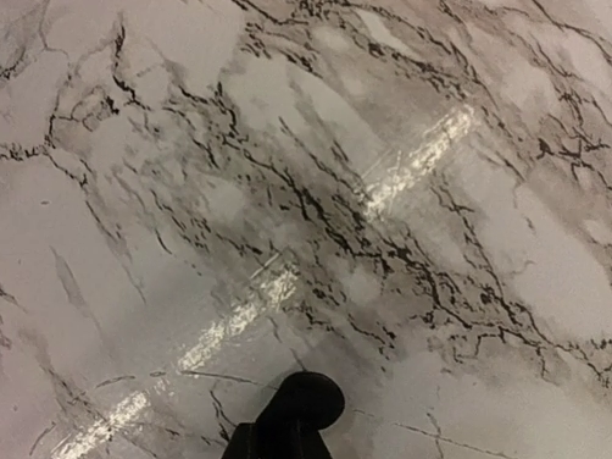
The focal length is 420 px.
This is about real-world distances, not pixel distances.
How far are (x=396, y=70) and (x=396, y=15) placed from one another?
1.7 cm

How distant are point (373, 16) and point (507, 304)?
0.285 feet

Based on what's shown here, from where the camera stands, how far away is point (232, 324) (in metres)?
0.11

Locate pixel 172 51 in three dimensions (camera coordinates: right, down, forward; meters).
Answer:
(-0.038, -0.052, 0.110)

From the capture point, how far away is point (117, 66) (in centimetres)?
11.1

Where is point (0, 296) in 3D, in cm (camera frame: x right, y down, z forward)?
(-10.1, 2.3, 11.3)

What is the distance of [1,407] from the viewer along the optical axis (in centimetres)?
11.3

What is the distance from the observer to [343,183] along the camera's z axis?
10.7 cm

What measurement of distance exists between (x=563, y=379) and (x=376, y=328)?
6.1 centimetres

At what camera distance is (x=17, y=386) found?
11.3 centimetres

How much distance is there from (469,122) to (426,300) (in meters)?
0.05

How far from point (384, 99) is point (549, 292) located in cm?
7.0

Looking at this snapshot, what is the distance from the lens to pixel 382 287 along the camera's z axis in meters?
0.11

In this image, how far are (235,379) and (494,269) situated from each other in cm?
7.5

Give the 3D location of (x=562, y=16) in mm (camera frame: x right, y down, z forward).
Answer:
(81, -65, 103)

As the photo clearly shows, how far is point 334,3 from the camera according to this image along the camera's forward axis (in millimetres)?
107

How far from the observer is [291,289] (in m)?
0.11

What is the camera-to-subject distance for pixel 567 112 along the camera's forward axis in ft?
0.34
